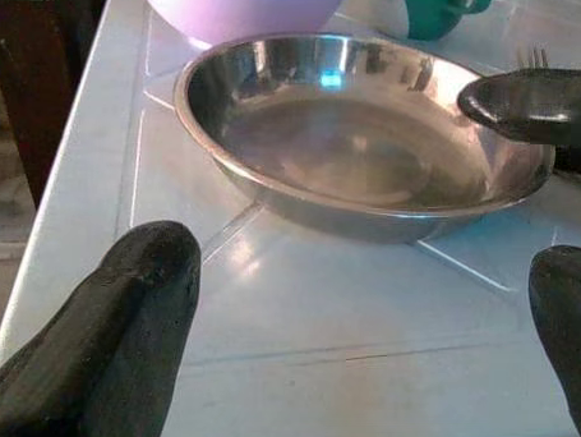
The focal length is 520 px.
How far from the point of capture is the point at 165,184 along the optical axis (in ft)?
0.676

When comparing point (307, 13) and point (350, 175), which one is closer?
point (350, 175)

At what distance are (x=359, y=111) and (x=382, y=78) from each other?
0.98 inches

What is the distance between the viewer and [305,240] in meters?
0.188

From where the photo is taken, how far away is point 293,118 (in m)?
0.254

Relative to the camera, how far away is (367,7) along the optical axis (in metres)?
0.391

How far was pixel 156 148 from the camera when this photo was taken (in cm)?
22.5

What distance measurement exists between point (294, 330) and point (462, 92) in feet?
0.447

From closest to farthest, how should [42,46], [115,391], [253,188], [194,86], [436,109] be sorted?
1. [115,391]
2. [253,188]
3. [194,86]
4. [436,109]
5. [42,46]

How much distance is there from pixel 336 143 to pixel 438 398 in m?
0.137

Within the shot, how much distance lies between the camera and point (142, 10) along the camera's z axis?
357 mm

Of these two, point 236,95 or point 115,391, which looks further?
point 236,95

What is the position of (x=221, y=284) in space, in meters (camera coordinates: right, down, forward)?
(-0.022, 0.021, 0.166)

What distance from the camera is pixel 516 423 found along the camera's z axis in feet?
0.445

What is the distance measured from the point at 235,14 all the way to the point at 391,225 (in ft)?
0.558

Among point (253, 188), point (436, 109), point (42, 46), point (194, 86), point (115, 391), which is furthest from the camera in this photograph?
point (42, 46)

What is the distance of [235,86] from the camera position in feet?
0.804

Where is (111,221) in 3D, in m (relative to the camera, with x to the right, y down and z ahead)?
(-0.062, 0.001, 0.186)

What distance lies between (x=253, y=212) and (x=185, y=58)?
14.4cm

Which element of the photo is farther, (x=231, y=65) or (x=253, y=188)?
(x=231, y=65)

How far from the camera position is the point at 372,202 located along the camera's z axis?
8.40 inches

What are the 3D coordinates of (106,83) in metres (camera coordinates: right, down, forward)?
(-0.092, -0.068, 0.269)

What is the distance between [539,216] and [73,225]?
0.184 m
